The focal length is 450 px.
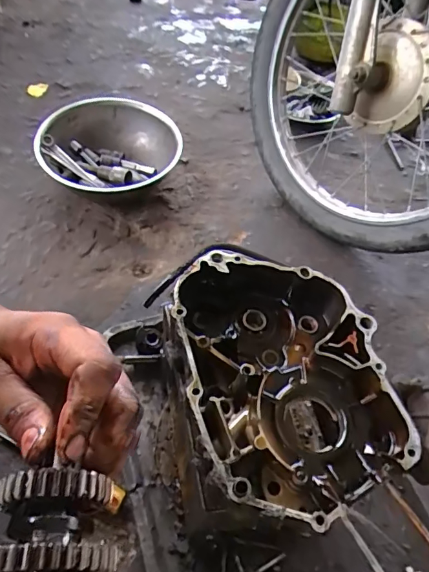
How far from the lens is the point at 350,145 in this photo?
1.011 metres

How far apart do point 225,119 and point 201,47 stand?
0.300 meters

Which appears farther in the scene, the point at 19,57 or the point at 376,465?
the point at 19,57

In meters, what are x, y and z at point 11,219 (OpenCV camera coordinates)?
(-0.365, -0.121, 0.813)

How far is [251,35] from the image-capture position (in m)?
1.242

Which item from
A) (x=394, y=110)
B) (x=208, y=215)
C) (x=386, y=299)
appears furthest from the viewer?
(x=208, y=215)

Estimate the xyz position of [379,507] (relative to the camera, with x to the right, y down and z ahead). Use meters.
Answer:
(0.208, 0.279, 0.568)

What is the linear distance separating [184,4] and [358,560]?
1.472m

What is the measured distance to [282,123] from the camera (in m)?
0.865

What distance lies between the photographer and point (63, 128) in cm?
88.0

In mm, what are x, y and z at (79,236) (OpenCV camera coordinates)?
(-242, -89, 807)

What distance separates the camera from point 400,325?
0.756 metres

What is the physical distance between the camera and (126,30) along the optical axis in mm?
1222

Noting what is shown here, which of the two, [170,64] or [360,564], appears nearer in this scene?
[360,564]

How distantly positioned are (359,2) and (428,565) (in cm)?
70.8

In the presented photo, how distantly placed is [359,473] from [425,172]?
0.828 metres

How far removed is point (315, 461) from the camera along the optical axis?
362 mm

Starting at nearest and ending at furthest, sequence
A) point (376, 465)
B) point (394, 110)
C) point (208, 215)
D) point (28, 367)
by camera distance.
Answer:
point (28, 367)
point (376, 465)
point (394, 110)
point (208, 215)

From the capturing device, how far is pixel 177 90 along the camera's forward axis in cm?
110.4

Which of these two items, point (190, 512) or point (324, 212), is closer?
point (190, 512)

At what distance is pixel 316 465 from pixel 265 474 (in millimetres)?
41

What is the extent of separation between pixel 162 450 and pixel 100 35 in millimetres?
1102

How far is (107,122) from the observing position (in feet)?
2.986
